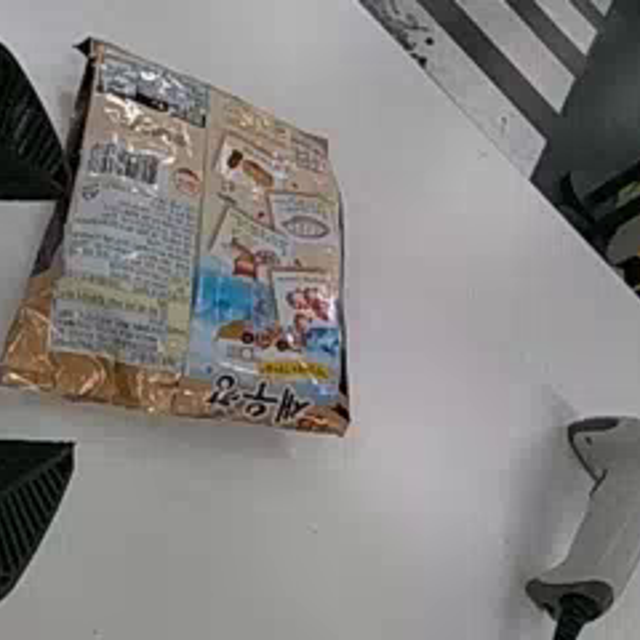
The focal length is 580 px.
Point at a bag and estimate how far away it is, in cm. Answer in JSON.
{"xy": [193, 252], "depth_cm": 28.6}
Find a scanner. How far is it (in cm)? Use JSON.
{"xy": [625, 513], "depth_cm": 35.4}
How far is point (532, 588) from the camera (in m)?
0.346
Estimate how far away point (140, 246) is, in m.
0.272
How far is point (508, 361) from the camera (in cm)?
45.0
